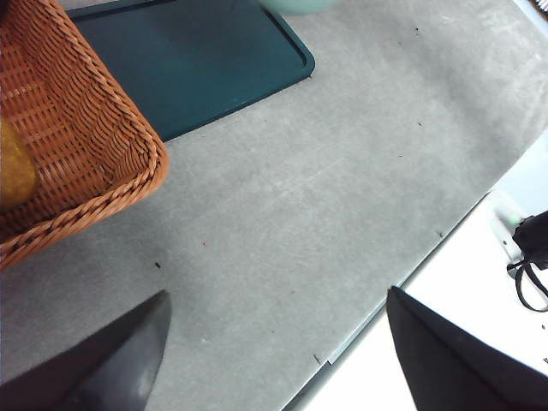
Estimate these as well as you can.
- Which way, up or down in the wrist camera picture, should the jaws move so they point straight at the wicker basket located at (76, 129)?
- Up.
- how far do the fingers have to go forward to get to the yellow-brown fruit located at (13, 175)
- 14 cm.
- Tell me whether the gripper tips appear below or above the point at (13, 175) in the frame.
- Below.
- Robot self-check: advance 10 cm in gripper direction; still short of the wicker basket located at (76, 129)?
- Yes.
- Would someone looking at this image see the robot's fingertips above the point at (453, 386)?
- Yes.
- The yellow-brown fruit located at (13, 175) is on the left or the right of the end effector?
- Left.
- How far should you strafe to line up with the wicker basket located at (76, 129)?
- Left by 17 cm.
